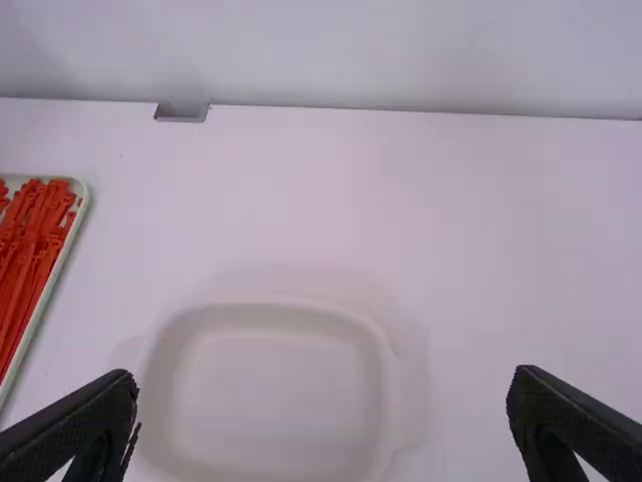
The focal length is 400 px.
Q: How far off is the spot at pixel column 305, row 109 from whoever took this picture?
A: 0.479 m
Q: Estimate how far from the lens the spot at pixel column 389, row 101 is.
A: 0.485 m
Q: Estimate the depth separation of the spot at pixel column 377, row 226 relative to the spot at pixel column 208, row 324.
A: 0.062 m
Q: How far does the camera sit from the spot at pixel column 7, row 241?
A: 0.378 m
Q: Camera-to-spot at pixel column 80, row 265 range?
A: 0.381 m
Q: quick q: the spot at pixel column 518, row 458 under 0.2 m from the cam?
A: no
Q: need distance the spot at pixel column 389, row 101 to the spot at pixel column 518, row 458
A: 0.393 m
